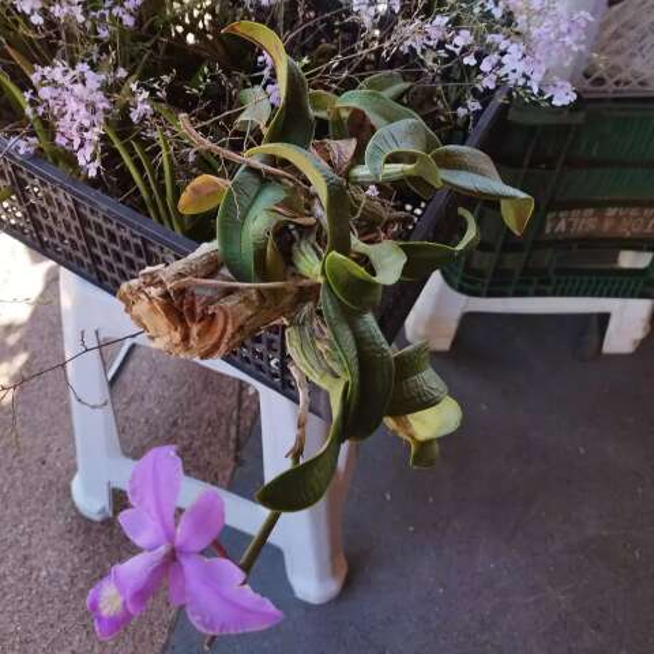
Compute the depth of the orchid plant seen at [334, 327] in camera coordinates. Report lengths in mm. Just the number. 823
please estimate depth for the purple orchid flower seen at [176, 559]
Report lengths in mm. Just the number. 813
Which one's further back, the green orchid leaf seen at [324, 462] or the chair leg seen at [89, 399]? chair leg
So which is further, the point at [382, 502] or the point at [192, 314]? point at [382, 502]
